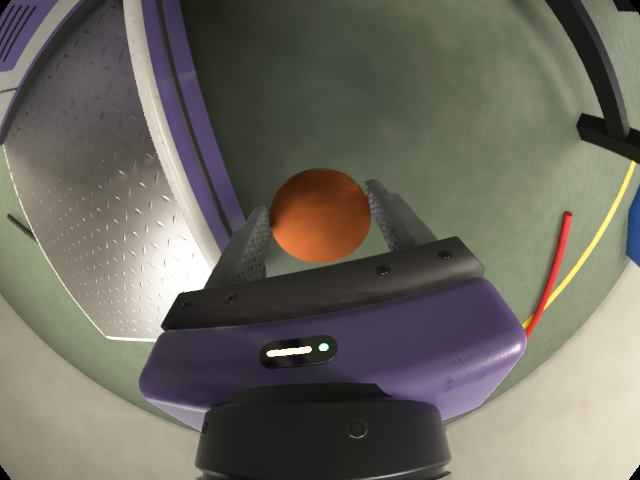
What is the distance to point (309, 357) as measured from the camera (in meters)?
0.048

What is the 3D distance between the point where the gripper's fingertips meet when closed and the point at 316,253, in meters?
0.040

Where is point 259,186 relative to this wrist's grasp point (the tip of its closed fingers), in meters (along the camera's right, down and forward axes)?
(-0.113, -0.075, 0.245)

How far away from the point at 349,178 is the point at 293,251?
76mm

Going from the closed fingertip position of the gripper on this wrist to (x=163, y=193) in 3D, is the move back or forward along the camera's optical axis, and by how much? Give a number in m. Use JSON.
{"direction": "forward", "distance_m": 0.050}

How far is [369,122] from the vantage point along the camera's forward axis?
14.66 inches

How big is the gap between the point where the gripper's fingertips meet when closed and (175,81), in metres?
0.257

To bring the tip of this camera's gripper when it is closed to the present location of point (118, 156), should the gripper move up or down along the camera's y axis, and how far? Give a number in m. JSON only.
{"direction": "up", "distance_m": 0.077}

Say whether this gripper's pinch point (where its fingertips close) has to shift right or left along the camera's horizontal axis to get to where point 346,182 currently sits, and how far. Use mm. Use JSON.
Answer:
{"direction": "right", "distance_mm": 21}

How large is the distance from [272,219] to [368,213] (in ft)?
0.245

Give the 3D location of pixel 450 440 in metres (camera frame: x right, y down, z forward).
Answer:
(1.308, 2.009, 1.489)

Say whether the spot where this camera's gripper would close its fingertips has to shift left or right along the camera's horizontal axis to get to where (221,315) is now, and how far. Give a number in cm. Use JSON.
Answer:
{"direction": "left", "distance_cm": 2.9}

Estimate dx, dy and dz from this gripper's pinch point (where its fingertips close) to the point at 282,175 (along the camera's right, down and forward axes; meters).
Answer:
(-0.067, -0.092, 0.236)

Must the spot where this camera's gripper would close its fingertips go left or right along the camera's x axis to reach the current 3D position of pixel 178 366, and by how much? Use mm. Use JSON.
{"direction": "left", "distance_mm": 38}

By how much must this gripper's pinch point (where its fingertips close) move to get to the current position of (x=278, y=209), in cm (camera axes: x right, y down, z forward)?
(-2.9, 0.3, -0.8)

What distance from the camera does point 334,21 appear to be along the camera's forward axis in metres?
0.276

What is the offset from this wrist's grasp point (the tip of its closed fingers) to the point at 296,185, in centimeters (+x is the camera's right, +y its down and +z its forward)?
(-1.5, -1.3, -1.7)

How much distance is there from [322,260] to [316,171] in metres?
0.077

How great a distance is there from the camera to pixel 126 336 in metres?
0.395

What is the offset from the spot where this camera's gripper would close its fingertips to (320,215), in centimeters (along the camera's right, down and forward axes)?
(0.2, 0.8, -0.4)
